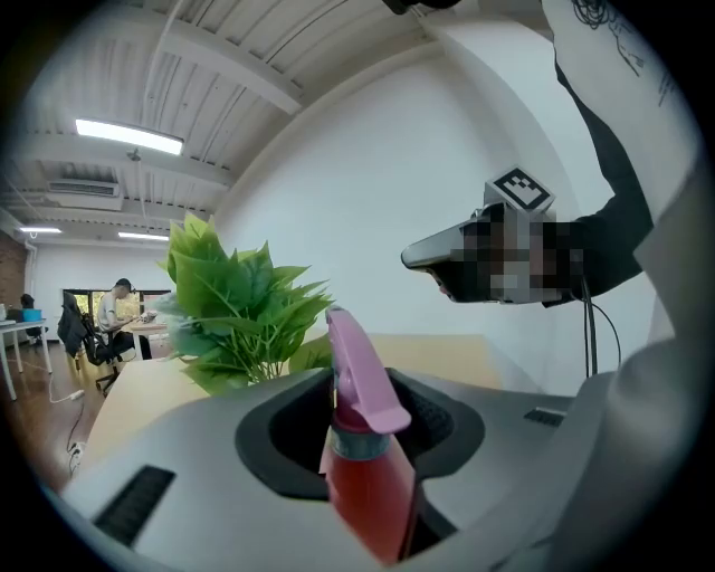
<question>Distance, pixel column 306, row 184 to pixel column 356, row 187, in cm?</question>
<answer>The distance is about 51.7 centimetres.</answer>
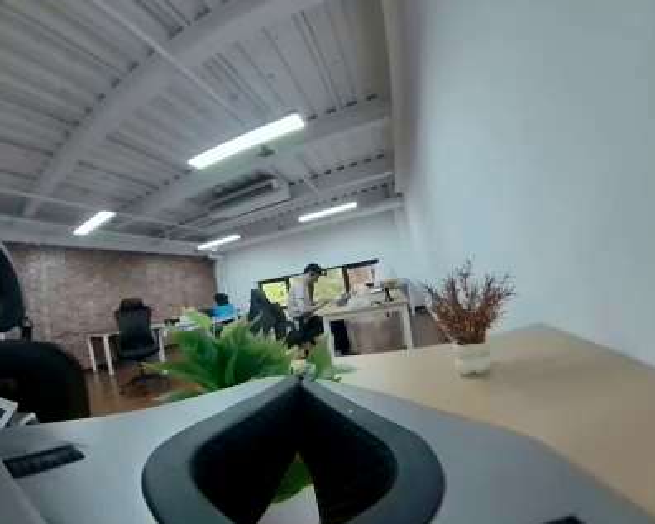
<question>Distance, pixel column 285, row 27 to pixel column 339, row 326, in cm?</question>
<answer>The distance is about 281.5 centimetres.</answer>
